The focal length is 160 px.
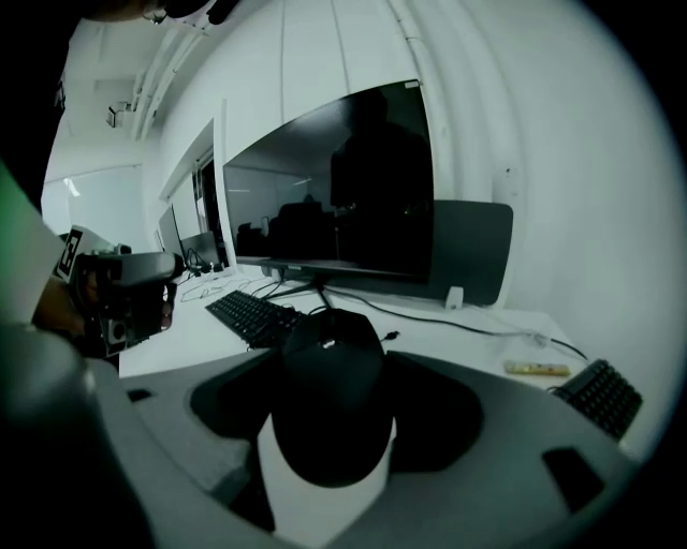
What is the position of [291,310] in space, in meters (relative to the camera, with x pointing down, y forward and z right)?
(0.087, 0.369, -0.109)

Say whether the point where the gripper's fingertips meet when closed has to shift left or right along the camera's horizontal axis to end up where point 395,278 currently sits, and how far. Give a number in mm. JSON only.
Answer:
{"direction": "right", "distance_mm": 115}

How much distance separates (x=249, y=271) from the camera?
78.5 centimetres

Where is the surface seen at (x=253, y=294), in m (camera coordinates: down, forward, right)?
(0.072, 0.526, -0.292)

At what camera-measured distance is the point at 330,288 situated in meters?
0.51

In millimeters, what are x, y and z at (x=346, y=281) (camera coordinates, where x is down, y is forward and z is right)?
(24, 489, 25)

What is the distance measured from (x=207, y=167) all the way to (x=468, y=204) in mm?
1935

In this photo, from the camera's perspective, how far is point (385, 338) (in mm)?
294

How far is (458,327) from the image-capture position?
0.947 ft

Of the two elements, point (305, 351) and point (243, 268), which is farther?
point (243, 268)

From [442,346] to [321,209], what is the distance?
14.06 inches

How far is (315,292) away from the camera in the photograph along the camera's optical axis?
1.624 ft

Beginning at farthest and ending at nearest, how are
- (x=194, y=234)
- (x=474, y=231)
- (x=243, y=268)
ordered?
(x=194, y=234)
(x=243, y=268)
(x=474, y=231)

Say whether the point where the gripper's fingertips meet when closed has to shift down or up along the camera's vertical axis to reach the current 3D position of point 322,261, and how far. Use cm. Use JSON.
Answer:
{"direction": "up", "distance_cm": 8.2}

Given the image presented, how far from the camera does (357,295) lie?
458mm

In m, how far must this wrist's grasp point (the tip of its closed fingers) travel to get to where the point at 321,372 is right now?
0.02

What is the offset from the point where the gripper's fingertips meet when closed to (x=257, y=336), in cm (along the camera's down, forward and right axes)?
(7.2, 18.6, -15.4)

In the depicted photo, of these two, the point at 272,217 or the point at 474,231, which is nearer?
the point at 474,231

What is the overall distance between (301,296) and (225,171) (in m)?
0.51

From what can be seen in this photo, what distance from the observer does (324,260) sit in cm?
36.3

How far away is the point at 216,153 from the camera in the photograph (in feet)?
2.29

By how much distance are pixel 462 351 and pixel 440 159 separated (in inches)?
17.08

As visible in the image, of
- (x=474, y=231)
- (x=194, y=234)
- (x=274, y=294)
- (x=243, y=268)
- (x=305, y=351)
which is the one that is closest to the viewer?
(x=305, y=351)

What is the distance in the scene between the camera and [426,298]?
1.286 feet

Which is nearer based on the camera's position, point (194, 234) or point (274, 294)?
point (274, 294)

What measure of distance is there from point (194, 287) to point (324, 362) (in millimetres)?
874

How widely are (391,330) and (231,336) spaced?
1.172ft
